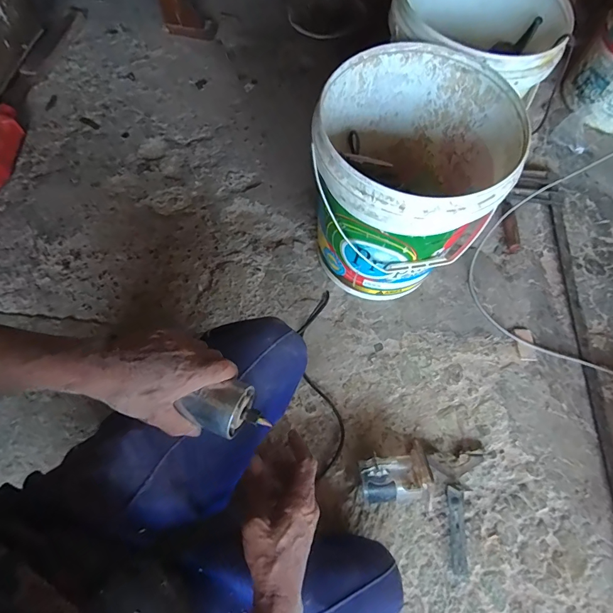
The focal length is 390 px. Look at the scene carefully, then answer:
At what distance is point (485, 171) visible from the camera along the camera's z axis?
66.5 centimetres

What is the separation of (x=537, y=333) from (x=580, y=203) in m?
0.41

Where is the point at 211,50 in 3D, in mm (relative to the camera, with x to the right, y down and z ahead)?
(-272, -737, 1109)

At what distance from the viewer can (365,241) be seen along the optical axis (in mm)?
637

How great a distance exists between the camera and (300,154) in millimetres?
968

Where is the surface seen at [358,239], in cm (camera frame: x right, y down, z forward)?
(8.7, -11.1, 64.1)

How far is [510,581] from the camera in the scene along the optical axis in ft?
2.17

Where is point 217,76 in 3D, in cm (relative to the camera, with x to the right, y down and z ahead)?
(-24.7, -63.9, 107.0)

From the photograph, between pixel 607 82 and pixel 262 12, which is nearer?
pixel 607 82

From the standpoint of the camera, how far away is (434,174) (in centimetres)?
80.0

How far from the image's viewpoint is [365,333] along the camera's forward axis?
81.0cm

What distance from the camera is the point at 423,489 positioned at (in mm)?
639

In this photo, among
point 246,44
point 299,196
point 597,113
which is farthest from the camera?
point 246,44

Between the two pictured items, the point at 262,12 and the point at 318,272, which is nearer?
the point at 318,272

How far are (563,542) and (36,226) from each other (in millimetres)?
1230

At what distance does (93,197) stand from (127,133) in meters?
0.20

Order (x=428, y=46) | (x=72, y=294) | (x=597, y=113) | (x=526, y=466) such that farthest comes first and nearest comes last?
(x=597, y=113) > (x=72, y=294) > (x=526, y=466) > (x=428, y=46)

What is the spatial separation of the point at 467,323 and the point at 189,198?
27.37 inches

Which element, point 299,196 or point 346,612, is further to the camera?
point 299,196

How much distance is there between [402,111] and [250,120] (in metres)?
0.46

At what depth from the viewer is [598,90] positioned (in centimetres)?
101.3

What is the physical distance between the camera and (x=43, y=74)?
1009 mm

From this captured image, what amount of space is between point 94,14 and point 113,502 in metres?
1.32
